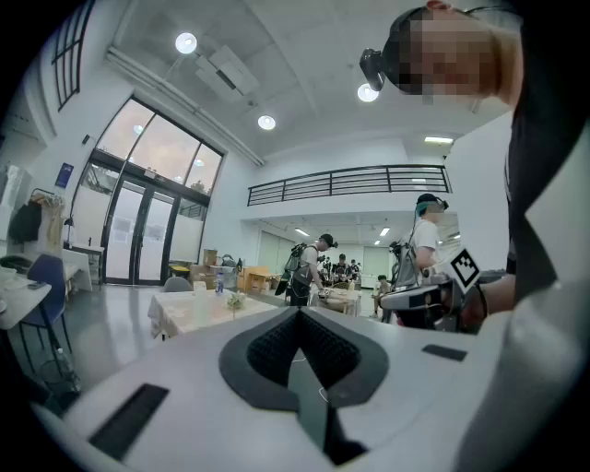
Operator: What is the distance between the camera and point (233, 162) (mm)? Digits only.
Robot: 4452
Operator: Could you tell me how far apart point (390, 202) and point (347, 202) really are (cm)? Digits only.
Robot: 103.8
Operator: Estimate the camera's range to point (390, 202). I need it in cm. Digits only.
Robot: 285.8
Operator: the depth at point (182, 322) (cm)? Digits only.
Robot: 52.5
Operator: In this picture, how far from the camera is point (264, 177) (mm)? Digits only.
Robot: 4977
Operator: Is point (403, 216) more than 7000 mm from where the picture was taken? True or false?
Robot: false
